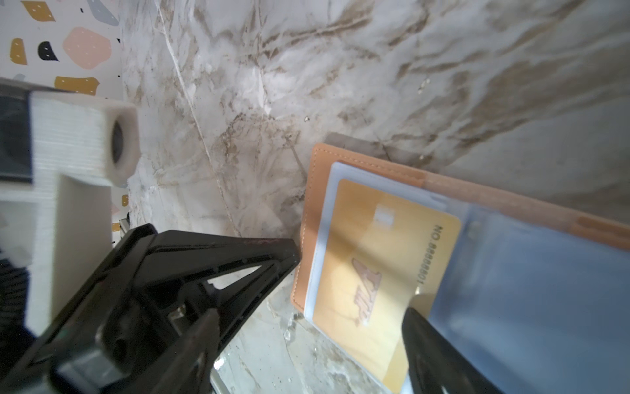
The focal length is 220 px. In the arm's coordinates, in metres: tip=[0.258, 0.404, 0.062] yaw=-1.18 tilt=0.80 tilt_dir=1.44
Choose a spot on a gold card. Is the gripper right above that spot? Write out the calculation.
Gold card: at (392, 240)
Going straight down, the gripper lands at: (345, 293)
Gap right in the picture ≈ 0.025 m
Gap up in the picture ≈ 0.031 m
Picture right, in the arm's axes = (cos(yaw), sin(yaw)) = (cos(-1.18), sin(-1.18)) = (0.381, -0.925)
Picture up, in the arm's axes = (-sin(yaw), cos(yaw)) = (0.925, 0.381)
Move = gap right × picture right + gap up × picture up = 0.025 × (0.381, -0.925) + 0.031 × (0.925, 0.381) = (0.038, -0.011) m
Goal = tip + move = (0.258, 0.404) + (0.038, -0.011) = (0.296, 0.393) m
Distance to move = √(0.038² + (-0.011)²) = 0.040 m
Lined up (within 0.02 m)? 0.040 ≥ 0.02, so no
